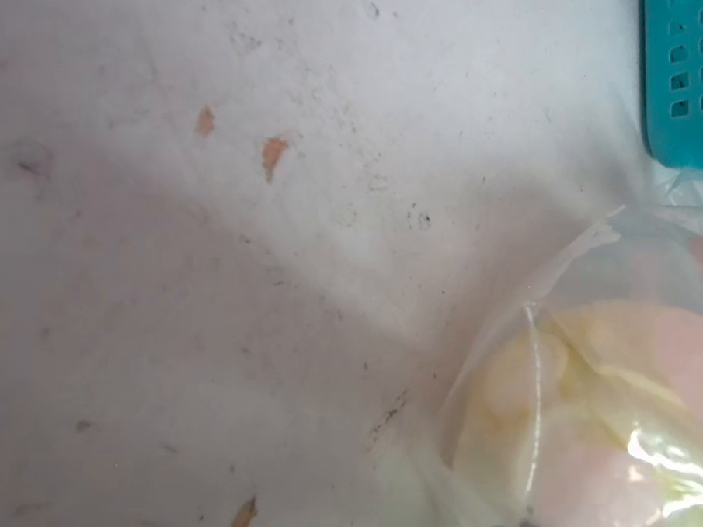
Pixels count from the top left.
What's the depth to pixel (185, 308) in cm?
9.7cm
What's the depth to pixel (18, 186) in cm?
8.6cm
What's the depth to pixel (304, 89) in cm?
11.0cm
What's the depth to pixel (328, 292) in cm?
11.3cm
